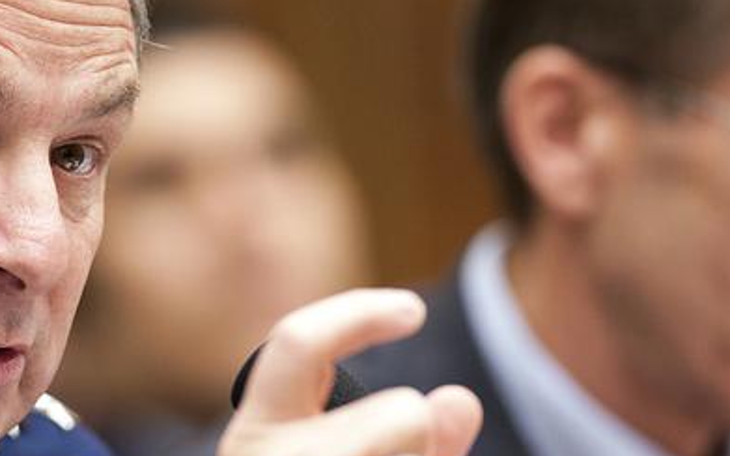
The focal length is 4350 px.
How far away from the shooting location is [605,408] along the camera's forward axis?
499 centimetres

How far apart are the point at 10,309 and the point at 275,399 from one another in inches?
12.5

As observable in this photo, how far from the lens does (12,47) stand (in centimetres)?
257

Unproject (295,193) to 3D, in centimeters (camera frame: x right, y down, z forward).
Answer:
(-12, -6, 726)

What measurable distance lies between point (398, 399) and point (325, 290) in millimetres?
4886

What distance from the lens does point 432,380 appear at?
15.7 ft

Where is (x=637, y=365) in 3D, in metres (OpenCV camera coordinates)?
(0.31, 0.16, 4.95)

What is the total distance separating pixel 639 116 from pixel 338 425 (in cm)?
267

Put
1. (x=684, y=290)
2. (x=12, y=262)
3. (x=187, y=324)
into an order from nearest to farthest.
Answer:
(x=12, y=262) < (x=684, y=290) < (x=187, y=324)

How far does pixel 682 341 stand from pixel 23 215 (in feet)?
7.77

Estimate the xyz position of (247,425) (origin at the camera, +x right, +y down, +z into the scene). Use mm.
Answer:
(-63, 105, 2326)

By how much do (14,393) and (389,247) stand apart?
5508mm

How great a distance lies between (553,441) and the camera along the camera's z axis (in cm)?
489

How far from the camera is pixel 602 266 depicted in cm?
498

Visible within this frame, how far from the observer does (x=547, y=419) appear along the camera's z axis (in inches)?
192

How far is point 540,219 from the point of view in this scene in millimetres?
5199

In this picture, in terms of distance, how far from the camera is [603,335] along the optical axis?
196 inches

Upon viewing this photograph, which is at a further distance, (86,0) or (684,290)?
(684,290)

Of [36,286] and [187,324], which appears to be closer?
[36,286]

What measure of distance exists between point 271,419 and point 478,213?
5.98 metres

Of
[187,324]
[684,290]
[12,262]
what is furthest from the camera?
[187,324]

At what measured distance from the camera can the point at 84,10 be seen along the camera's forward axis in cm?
266

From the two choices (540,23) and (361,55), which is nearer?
(540,23)
